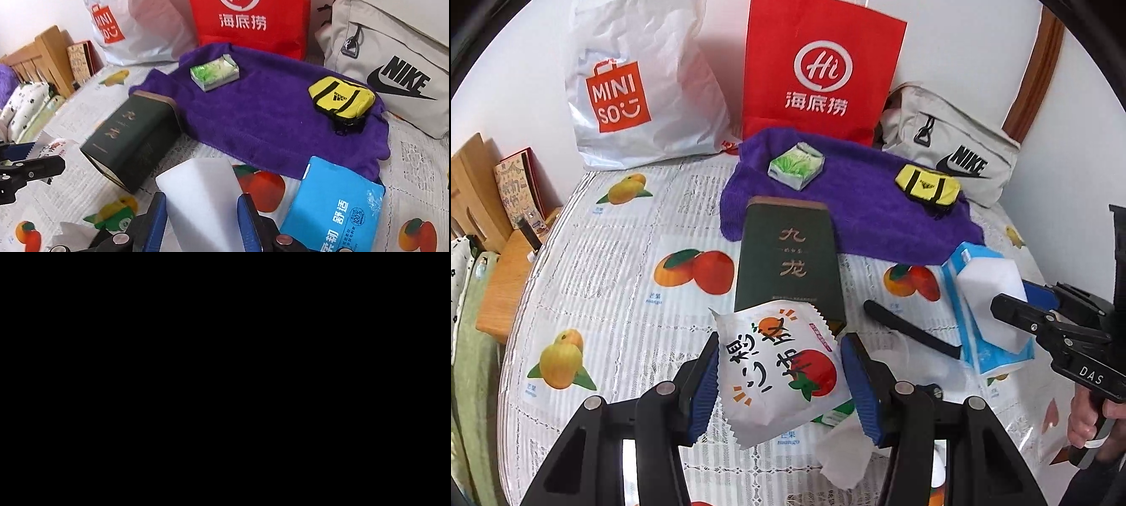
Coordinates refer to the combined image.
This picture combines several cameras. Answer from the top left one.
### Camera-to-white foam block at (205, 221) range in mm?
109

### Give the true size of the green tissue pack at (215, 71) along its longest axis. Report lengths in mm.
80

### depth from camera for the yellow pouch at (341, 97)
Report lengths in mm.
267

